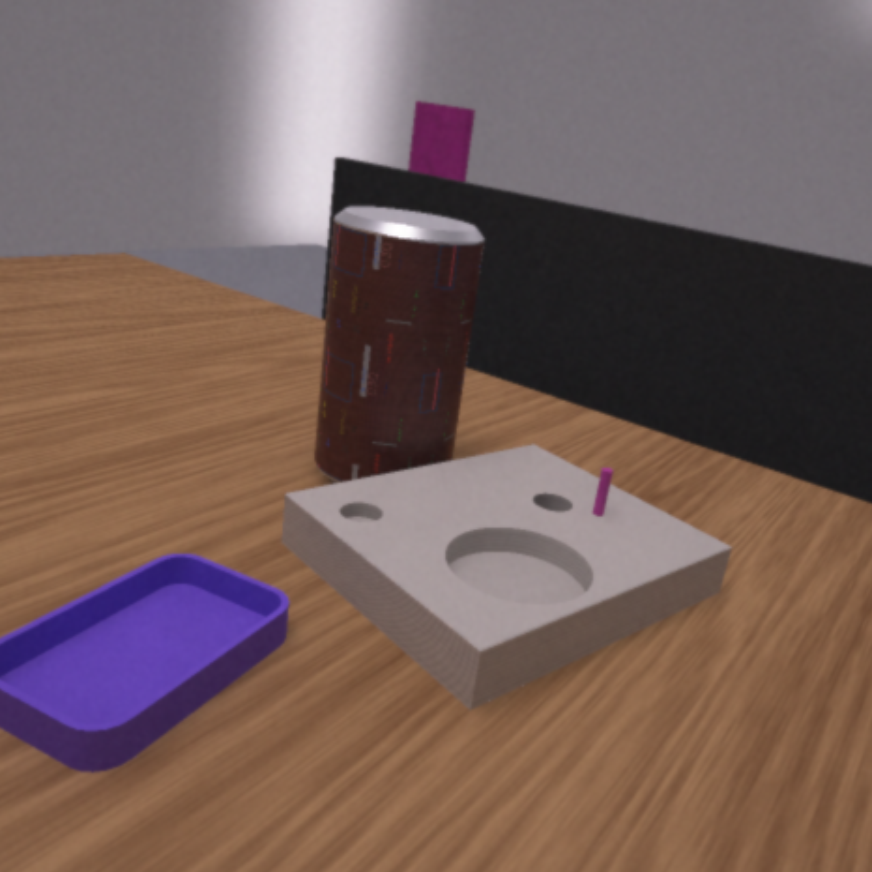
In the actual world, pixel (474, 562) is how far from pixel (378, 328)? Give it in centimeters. 10.7 cm
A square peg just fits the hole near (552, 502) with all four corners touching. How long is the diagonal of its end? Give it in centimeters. 1.7 cm
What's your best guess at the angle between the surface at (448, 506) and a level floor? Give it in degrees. 0 degrees
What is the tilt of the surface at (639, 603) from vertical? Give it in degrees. 0 degrees
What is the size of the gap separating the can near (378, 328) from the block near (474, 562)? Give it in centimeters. 0.8 cm
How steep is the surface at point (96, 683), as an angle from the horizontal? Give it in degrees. 0 degrees
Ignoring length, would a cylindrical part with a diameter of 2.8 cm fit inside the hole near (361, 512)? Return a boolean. false
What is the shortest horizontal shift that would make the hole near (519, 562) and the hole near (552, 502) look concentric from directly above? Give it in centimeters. 5.8 cm
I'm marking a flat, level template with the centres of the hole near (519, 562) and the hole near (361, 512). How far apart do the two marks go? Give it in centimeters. 6.4 cm
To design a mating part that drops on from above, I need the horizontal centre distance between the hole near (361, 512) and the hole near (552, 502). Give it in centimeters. 8.3 cm
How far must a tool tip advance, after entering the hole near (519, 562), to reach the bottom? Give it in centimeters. 1.1 cm
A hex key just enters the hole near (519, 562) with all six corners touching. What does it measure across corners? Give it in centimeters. 5.4 cm
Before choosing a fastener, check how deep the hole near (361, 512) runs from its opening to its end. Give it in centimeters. 0.6 cm
